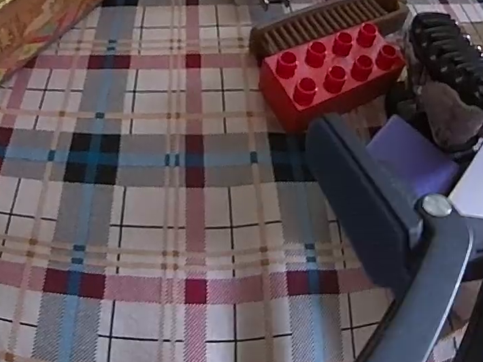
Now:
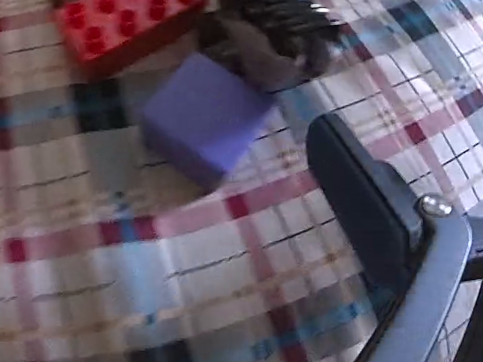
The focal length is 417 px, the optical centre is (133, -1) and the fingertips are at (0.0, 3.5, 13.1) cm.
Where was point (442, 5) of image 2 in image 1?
out of view
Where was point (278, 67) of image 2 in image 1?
[466, 119]
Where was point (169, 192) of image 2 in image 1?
[350, 249]
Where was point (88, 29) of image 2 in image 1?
[302, 80]
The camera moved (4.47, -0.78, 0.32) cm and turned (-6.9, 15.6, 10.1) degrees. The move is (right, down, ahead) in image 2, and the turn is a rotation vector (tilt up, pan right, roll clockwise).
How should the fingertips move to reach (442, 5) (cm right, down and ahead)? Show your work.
In image 1: out of view, so can't triangulate
Estimated depth ≈ 18.7 cm
Right of the camera ≈ 17.4 cm
Down from the camera ≈ 0.3 cm
Offset = (right, down, depth) - fingertips = (17.4, 0.3, 18.7) - (0.0, 3.5, 13.1) = (17.4, -3.2, 5.6) cm
Would the fingertips close on that exact spot? no
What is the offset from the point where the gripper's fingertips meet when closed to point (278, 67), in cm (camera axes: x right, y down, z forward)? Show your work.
In image 1: (466, 119)
Lens distortion: too large to triangulate
Estimated depth ≈ 13.8 cm
Right of the camera ≈ 5.1 cm
Down from the camera ≈ 2.4 cm
Offset = (right, down, depth) - fingertips = (5.1, 2.4, 13.8) - (0.0, 3.5, 13.1) = (5.1, -1.1, 0.7) cm
Would the fingertips close on that exact spot? no
